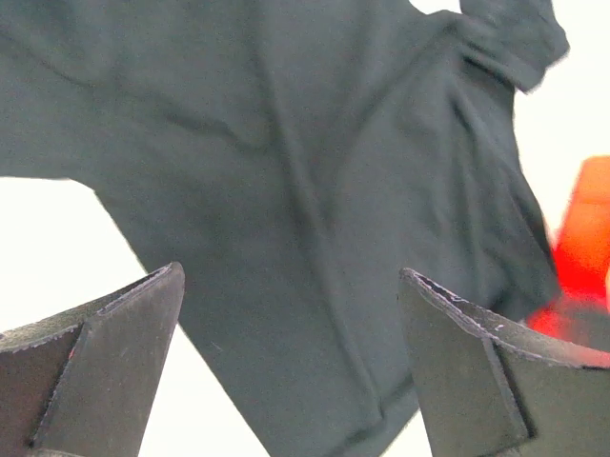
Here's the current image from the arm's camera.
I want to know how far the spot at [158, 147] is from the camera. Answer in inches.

9.2 inches.

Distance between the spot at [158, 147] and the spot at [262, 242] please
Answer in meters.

Around 0.097 meters.

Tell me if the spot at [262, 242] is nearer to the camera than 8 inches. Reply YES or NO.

NO

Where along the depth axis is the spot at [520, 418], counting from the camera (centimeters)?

Depth: 6.4 centimeters.

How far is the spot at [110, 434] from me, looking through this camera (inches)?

Around 3.7 inches.

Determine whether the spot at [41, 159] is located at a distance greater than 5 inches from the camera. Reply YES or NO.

YES

